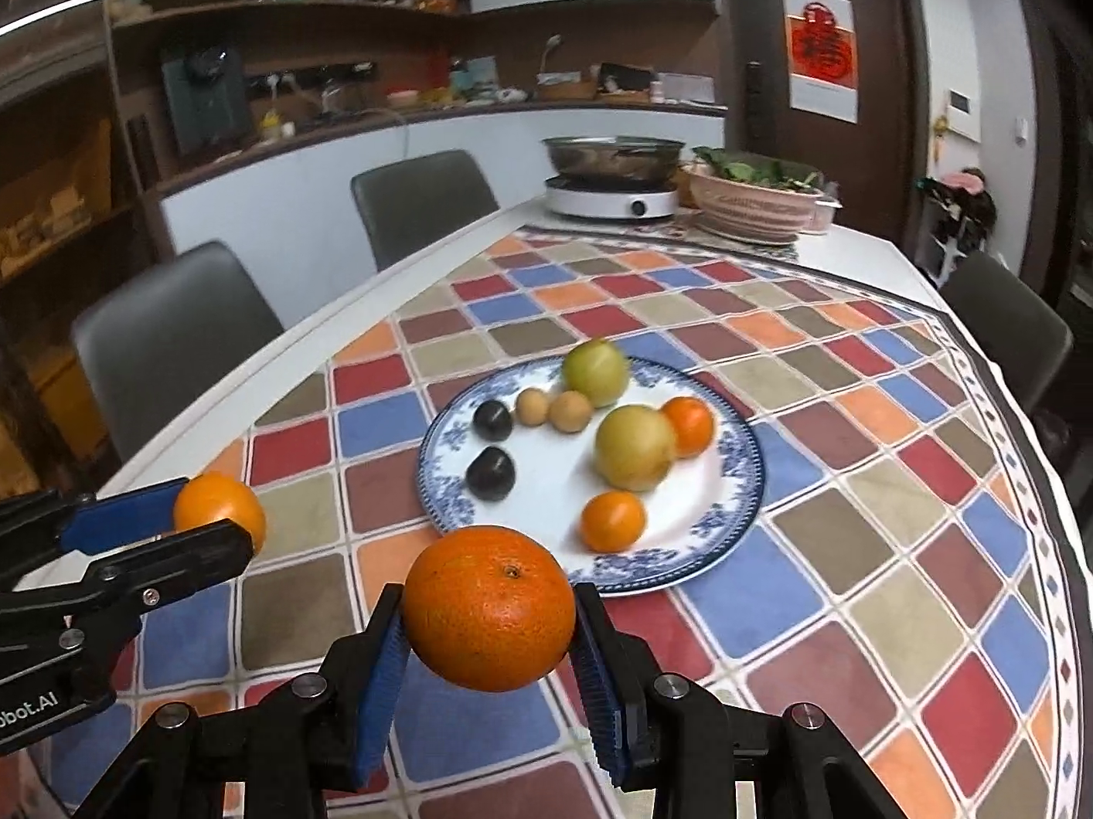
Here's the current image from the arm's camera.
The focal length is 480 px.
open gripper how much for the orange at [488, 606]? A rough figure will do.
Around 40 mm across.
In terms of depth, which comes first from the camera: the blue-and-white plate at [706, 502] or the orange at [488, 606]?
The orange is in front.
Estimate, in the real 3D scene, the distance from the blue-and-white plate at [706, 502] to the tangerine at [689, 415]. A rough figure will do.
56 mm
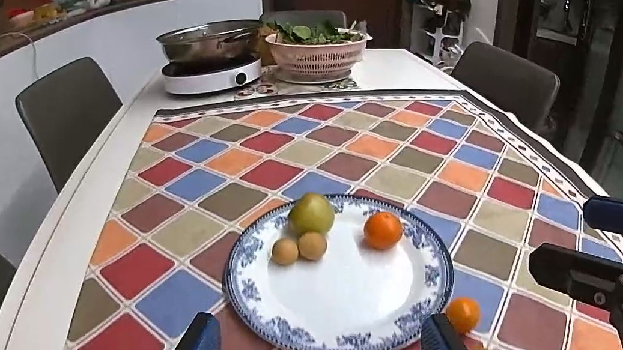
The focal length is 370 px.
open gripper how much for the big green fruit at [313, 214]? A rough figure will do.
Around 47 mm across.
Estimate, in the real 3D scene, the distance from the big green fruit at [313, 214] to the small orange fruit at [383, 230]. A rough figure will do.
73 mm
